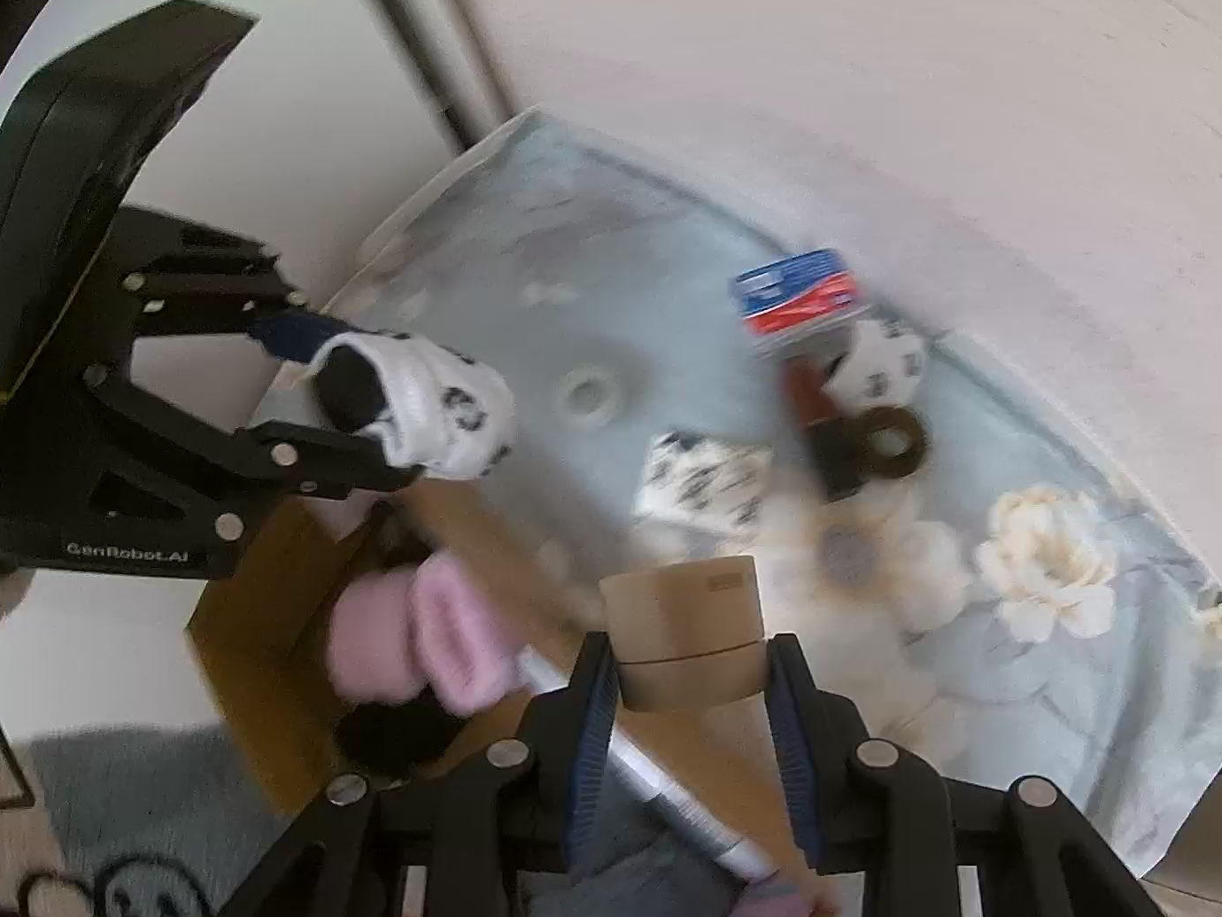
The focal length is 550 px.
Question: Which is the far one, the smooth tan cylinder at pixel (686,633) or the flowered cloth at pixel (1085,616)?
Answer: the flowered cloth

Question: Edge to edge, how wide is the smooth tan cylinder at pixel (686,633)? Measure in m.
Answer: 0.031 meters

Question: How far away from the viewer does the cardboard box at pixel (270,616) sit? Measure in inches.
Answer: 9.4 inches

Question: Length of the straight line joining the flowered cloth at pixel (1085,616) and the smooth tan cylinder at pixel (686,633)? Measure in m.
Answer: 0.268 meters

